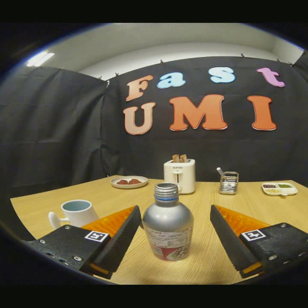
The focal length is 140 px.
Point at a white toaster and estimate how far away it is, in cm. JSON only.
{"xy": [179, 175], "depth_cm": 54.5}
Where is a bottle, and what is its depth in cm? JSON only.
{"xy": [168, 222], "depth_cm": 14.6}
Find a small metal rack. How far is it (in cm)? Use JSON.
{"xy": [228, 183], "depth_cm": 52.2}
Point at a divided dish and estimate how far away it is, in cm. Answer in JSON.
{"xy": [279, 189], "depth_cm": 44.5}
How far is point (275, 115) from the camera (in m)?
0.628
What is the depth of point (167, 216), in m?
0.150
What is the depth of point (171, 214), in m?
0.151
